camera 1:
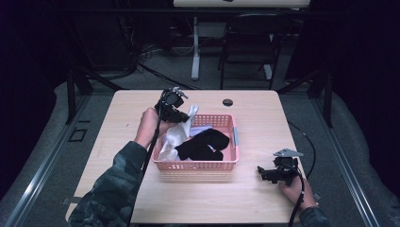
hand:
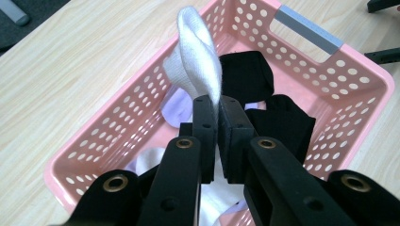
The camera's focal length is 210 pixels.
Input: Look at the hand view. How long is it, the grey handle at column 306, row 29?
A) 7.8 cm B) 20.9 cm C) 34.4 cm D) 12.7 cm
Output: A)
